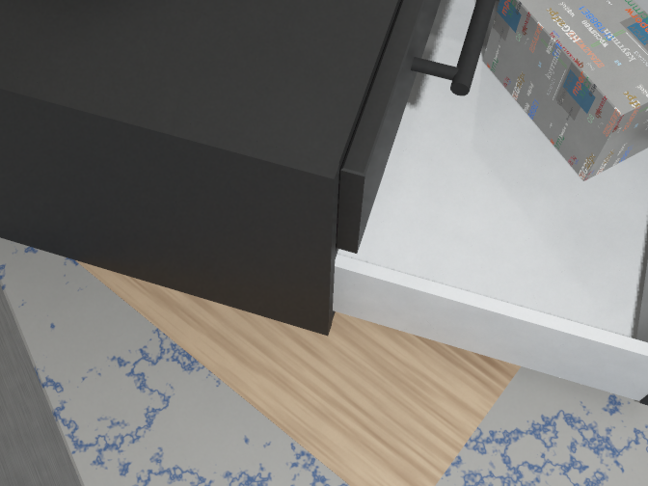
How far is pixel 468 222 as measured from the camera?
0.57 metres

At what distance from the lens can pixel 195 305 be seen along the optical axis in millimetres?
549

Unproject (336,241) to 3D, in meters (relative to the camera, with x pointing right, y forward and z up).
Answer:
(0.007, 0.449, 0.001)

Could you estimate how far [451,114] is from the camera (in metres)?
0.61

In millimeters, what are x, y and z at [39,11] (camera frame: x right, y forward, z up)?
(-146, 407, 119)

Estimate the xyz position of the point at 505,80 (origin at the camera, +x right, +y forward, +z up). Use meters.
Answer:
(0.140, 0.616, 0.125)

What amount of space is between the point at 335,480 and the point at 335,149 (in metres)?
0.23

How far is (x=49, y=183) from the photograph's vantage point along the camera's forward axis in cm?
46.3

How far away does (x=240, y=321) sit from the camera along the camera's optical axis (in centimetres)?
54.4

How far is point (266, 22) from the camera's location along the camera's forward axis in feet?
1.33

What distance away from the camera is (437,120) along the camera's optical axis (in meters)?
0.61

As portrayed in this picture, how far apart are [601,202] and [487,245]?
0.09m

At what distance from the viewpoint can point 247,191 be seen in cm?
39.7

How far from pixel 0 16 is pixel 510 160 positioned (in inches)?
14.16

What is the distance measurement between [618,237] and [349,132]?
275 mm

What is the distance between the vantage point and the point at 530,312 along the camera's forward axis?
46.5 cm

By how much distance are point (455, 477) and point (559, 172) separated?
236 millimetres

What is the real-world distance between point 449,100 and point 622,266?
17.8 cm
